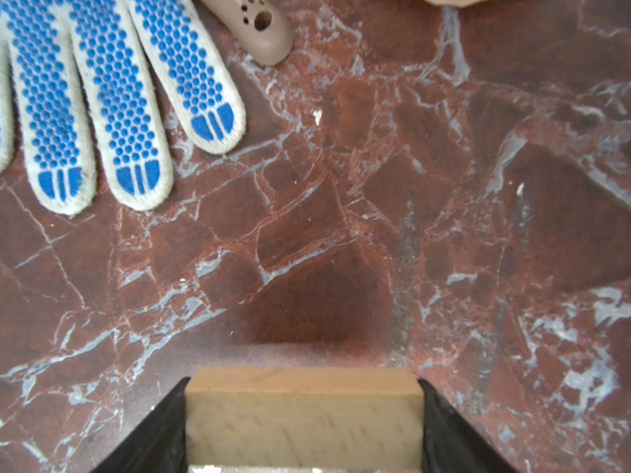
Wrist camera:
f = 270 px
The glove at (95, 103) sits 11.4cm from the camera.
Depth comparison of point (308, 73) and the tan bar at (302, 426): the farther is point (308, 73).
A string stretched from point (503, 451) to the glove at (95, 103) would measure 24.4cm.
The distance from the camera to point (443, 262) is 13.2cm.
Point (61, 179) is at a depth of 11.3cm.
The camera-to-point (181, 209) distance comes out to 12.2cm.
